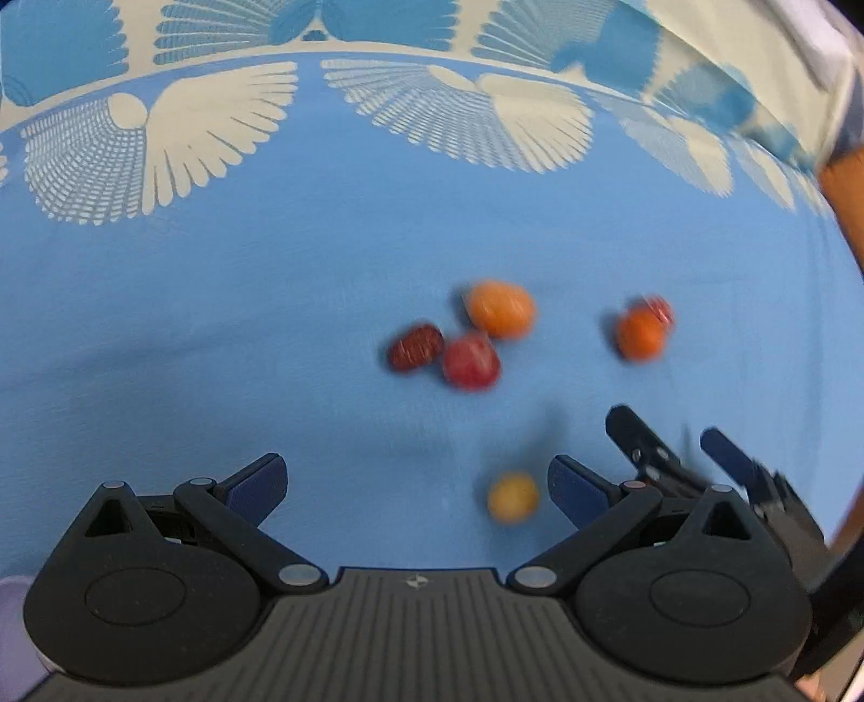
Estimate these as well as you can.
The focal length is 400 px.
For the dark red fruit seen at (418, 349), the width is 20 millimeters.
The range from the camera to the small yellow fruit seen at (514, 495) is 192 millimeters.
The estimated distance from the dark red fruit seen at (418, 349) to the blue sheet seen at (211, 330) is 117 millimeters.
